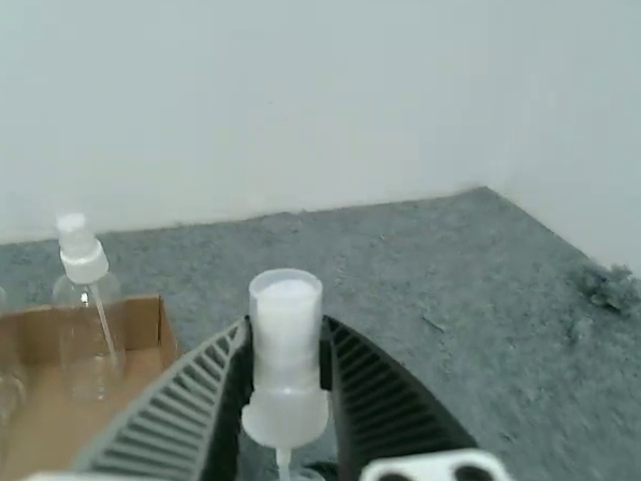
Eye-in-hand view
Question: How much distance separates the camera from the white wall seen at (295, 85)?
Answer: I'd estimate 50.5 centimetres.

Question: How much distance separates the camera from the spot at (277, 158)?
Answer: I'd estimate 54.9 centimetres.

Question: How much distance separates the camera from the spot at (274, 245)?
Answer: I'd estimate 54.0 centimetres.

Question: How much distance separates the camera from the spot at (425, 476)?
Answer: I'd estimate 7.4 centimetres.

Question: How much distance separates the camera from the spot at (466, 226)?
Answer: I'd estimate 68.2 centimetres.

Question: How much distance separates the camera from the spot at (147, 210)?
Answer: I'd estimate 50.5 centimetres.

